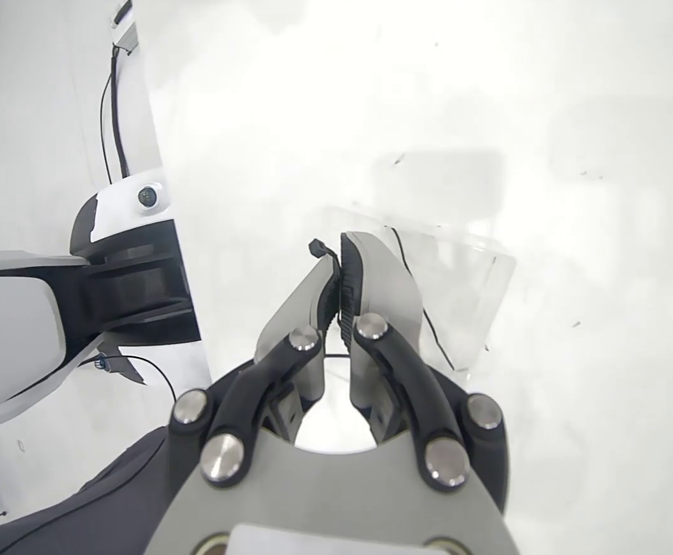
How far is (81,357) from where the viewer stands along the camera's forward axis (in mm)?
606

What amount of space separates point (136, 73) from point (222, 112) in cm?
149.1

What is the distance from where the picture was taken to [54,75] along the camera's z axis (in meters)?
1.384

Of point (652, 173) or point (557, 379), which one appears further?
point (557, 379)

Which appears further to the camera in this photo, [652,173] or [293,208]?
[293,208]

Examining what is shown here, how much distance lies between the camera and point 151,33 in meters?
0.215

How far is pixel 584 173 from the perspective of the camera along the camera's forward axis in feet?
0.465

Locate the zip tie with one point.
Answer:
[316, 247]

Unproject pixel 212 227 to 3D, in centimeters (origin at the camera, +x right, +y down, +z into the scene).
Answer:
(-9.7, -4.1, 23.3)

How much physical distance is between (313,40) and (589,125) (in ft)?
0.520

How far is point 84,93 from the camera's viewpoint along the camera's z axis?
132.9cm

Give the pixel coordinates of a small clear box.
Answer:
(476,288)

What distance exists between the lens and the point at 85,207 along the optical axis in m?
0.858

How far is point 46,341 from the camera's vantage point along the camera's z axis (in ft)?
1.326

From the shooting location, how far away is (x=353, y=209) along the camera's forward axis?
188 mm

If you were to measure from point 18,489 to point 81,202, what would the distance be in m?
3.926

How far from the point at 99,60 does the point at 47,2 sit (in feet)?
2.149

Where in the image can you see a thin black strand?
[443, 352]

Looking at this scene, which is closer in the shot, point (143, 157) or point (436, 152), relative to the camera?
point (436, 152)

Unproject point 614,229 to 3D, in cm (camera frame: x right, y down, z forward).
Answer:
(13.5, -2.3, 14.3)
